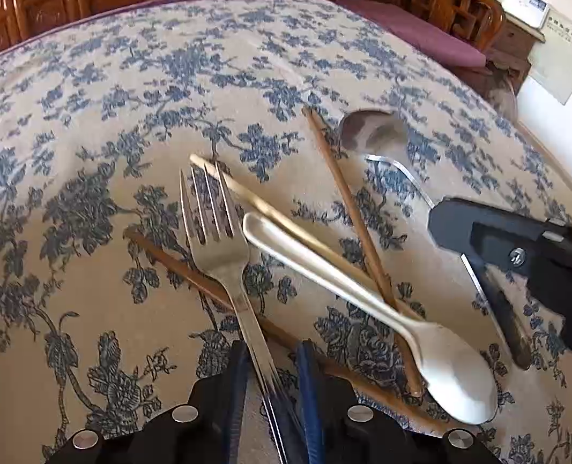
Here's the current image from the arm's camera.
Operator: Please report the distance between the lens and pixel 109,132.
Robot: It's about 0.21 m away.
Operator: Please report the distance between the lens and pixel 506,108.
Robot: It's about 1.30 m away.
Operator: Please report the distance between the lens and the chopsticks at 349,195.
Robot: It's about 0.19 m away.
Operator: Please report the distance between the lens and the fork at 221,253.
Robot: It's about 0.15 m away.
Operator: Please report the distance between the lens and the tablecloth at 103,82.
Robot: It's about 0.25 m away.
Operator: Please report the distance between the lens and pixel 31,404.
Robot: It's about 0.10 m away.
